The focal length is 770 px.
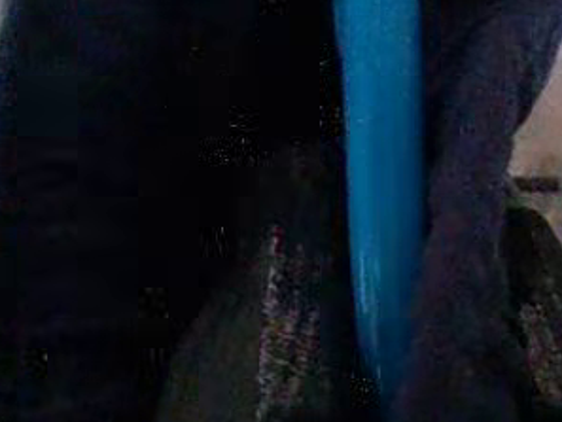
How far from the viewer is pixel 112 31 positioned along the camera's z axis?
0.294ft

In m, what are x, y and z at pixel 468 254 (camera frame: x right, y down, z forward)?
(0.016, 0.004, 0.065)

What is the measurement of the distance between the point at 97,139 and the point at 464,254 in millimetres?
45

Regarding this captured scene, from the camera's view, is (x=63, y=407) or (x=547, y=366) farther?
(x=63, y=407)

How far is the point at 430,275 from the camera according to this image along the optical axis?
0.065 m

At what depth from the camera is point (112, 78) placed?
0.293 feet

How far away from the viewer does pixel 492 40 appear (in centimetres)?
8.0

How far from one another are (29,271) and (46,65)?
0.023 m

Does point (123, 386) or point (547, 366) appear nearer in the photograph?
point (547, 366)

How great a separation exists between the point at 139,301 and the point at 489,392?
0.148ft

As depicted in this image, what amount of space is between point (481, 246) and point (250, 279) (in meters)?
0.020

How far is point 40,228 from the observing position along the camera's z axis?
0.086 meters

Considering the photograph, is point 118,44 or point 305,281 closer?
point 305,281

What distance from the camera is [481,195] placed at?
6.9cm

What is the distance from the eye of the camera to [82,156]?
0.088 meters

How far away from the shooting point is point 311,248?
0.068 meters

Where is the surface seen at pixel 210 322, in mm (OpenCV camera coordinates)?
(-6, 9, 67)

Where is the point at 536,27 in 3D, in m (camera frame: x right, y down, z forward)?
(0.028, -0.020, 0.081)

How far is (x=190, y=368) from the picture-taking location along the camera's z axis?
65 millimetres

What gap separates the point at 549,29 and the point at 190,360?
53 mm
